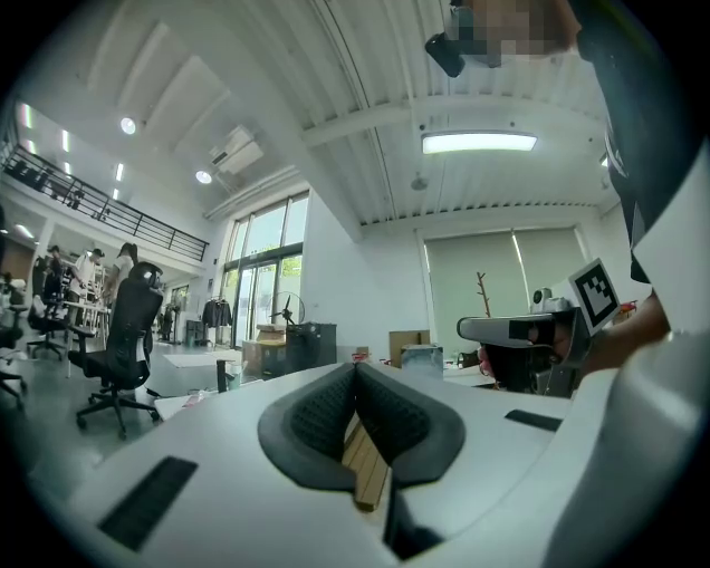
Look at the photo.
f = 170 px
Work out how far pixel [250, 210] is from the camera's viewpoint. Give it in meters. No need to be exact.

4.97 m.

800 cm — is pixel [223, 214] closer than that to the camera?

Yes.

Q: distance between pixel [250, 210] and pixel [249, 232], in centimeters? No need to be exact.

81 cm.

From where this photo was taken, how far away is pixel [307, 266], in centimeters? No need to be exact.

357 cm.

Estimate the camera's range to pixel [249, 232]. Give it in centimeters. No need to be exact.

497 cm.

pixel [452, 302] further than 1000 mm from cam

Yes.

